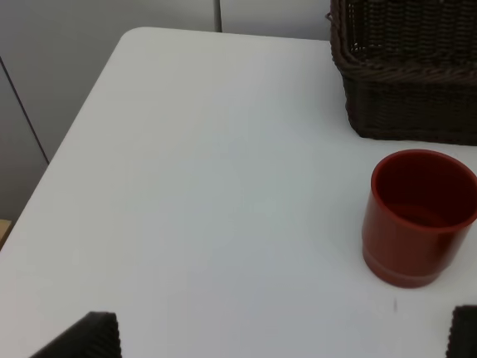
Q: Which way should the gripper drift, left or right, to steer clear of the red cup?
A: Left
Q: To extend this photo's scene beyond the gripper, continuing away from the red cup, should I add canvas on the right or left edge?
A: Left
